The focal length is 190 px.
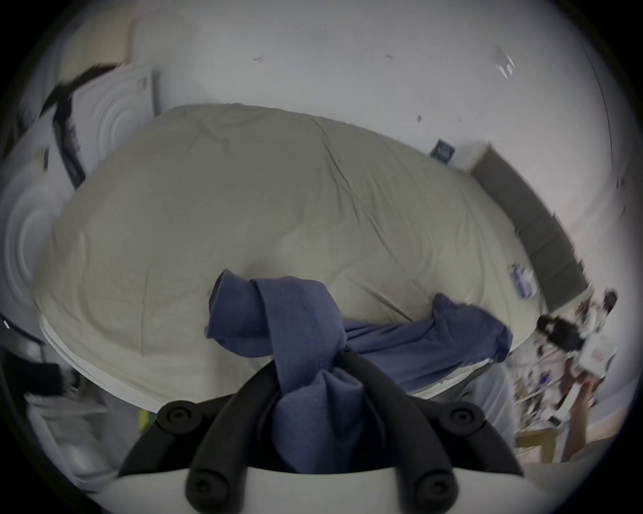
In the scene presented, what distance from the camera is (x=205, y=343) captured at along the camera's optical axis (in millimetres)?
220

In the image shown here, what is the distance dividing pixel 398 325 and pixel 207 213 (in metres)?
0.40

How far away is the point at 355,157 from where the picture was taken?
558mm

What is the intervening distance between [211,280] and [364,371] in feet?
0.91

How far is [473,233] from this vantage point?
498 millimetres

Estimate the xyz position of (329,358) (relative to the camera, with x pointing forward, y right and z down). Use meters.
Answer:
(0.084, 0.004, 0.049)

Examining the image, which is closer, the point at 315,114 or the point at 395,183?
the point at 395,183

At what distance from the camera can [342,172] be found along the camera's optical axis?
488 mm

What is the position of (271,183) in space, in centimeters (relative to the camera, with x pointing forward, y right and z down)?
(40.7, -11.7, -17.1)

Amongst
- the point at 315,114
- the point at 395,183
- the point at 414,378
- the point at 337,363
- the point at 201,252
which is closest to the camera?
the point at 337,363

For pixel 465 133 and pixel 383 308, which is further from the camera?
pixel 465 133

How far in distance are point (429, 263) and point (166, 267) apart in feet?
1.71

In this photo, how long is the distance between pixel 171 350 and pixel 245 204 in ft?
0.98

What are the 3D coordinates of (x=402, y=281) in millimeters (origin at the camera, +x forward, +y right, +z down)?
(339, 152, 45)

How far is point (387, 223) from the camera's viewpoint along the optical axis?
41.3 cm

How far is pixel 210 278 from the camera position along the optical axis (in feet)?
0.88

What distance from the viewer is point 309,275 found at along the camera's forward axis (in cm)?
30.8

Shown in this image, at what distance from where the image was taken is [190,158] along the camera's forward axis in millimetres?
411

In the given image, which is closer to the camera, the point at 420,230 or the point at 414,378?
the point at 414,378

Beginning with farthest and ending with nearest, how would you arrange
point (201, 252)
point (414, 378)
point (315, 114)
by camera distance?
1. point (315, 114)
2. point (201, 252)
3. point (414, 378)

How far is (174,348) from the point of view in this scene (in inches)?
7.95

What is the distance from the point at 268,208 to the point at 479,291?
543mm

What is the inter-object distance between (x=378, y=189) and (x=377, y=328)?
14.43 inches
